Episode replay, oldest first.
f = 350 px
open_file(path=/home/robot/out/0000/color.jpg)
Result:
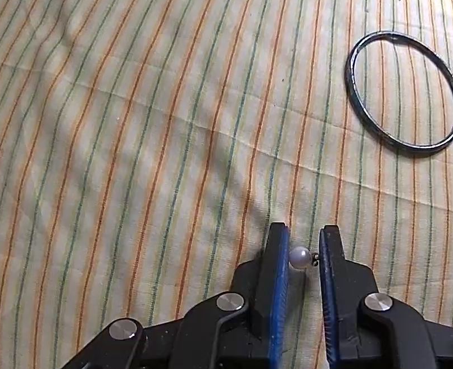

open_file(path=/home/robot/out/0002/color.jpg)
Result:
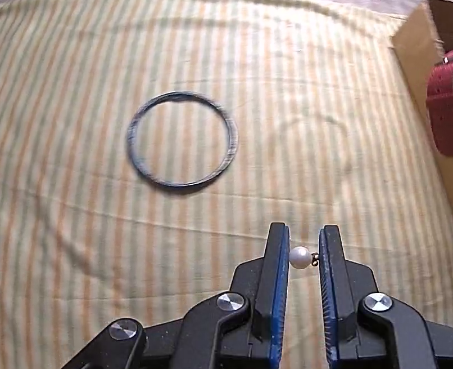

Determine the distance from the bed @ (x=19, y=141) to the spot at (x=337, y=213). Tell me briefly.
Around 8.6 in.
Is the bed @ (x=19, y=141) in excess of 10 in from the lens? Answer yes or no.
No.
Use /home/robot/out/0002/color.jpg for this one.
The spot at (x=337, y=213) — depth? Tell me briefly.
The depth is 8.6 in.
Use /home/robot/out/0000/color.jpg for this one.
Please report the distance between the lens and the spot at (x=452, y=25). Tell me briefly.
The depth is 6.6 in.
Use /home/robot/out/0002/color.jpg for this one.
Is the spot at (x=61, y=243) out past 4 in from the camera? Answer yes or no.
Yes.
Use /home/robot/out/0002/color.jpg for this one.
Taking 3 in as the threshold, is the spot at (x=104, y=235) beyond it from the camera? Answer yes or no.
Yes.
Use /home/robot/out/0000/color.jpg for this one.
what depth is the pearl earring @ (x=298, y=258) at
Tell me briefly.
Roughly 4.9 in from the viewpoint.
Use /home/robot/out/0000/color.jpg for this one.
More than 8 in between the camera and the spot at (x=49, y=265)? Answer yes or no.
No.
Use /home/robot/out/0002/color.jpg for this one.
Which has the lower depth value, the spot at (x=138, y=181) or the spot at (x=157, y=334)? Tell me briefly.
The spot at (x=157, y=334) is the nearer one.
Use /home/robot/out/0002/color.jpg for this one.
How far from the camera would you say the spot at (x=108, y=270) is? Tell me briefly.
It's 7.4 in away.
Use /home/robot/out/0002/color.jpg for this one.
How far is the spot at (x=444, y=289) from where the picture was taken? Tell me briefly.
Approximately 8.1 in.
